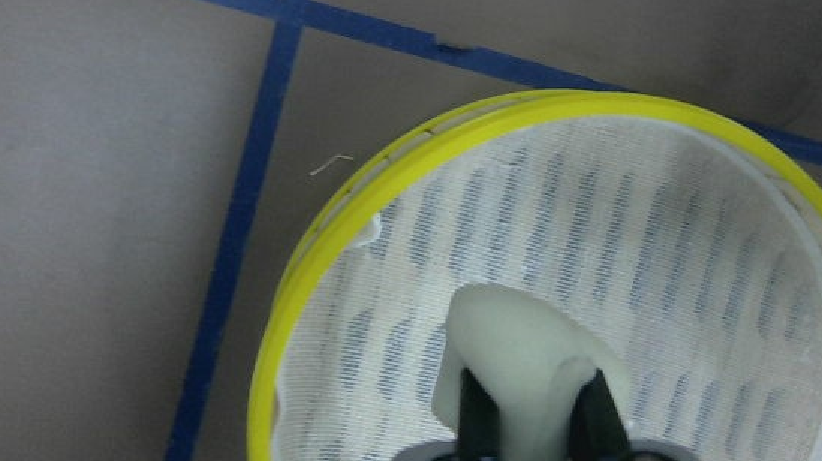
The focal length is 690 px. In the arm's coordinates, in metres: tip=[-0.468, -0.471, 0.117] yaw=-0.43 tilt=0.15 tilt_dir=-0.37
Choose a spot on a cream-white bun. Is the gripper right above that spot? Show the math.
Cream-white bun: at (520, 379)
Where the gripper would land: (530, 412)
Gap right in the picture ≈ -0.006 m
Gap up in the picture ≈ 0.015 m
Picture right, in the arm's axes = (cos(yaw), sin(yaw)) = (cos(-0.43), sin(-0.43)) = (0.909, -0.417)
Picture up, in the arm's axes = (-sin(yaw), cos(yaw)) = (0.417, 0.909)
Move = gap right × picture right + gap up × picture up = -0.006 × (0.909, -0.417) + 0.015 × (0.417, 0.909) = (0.001, 0.016) m
Target = tip + move = (-0.468, -0.471) + (0.001, 0.016) = (-0.467, -0.455) m
Length of the move = √(0.001² + 0.016²) = 0.016 m
Lined up (within 0.02 m)? 0.016 < 0.02, so yes
